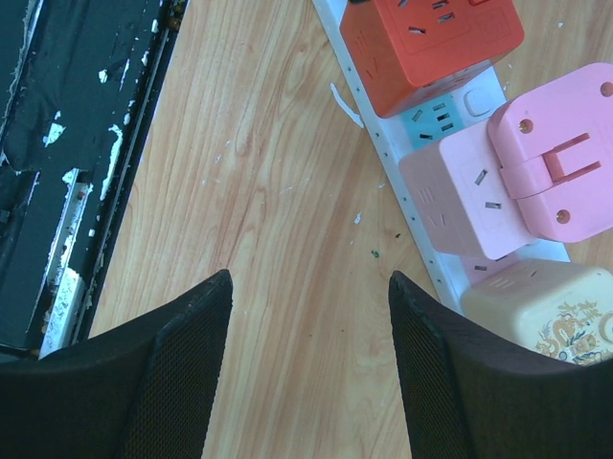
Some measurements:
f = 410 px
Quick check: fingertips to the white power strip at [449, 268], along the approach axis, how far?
5.2cm
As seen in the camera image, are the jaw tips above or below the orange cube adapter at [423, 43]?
Below
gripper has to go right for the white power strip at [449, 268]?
Yes
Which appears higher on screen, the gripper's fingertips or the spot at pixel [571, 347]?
The gripper's fingertips
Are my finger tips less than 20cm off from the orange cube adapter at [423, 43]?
Yes
